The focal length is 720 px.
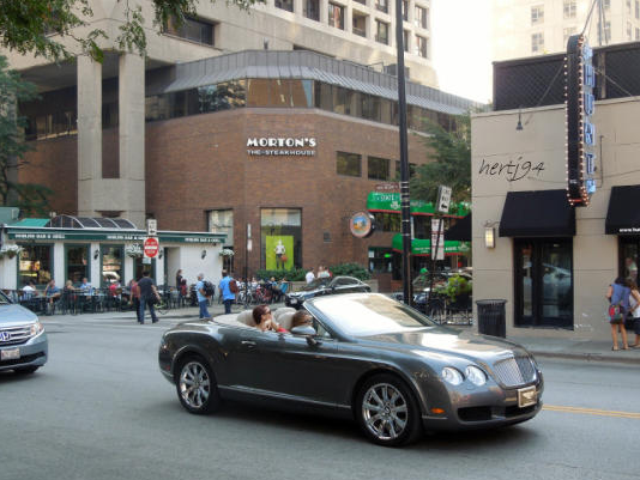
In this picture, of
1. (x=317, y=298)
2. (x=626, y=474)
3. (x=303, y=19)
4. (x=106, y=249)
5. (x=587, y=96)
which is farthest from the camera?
(x=303, y=19)

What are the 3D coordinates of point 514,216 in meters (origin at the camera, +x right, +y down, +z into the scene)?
(4.80, -0.59, 17.76)

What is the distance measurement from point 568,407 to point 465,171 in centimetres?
2732

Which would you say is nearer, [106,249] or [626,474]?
[626,474]

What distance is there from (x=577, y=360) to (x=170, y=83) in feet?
124

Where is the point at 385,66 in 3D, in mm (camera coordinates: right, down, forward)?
(5127, -13645, 56831)

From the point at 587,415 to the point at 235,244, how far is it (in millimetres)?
35618

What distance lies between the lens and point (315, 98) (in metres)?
43.8

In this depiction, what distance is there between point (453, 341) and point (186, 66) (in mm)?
42332

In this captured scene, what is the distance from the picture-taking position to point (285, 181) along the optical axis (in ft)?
141

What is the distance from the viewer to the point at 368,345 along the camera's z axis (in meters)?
6.94

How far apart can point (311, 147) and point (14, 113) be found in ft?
67.7

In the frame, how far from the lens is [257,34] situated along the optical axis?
170ft

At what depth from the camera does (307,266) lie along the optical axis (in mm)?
43250

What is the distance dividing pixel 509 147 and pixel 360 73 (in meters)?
30.9

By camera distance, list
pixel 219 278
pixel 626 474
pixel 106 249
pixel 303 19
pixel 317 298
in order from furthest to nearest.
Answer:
pixel 303 19, pixel 219 278, pixel 106 249, pixel 317 298, pixel 626 474

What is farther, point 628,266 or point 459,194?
point 459,194

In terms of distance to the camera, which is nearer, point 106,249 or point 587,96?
point 587,96

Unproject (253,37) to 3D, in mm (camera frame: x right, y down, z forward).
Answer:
(-4769, -14497, 51767)

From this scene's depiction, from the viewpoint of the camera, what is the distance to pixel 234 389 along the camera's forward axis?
7.92 metres

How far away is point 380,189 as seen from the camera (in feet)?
138

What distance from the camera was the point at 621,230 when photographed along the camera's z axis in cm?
1602

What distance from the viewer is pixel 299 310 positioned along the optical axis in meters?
7.67
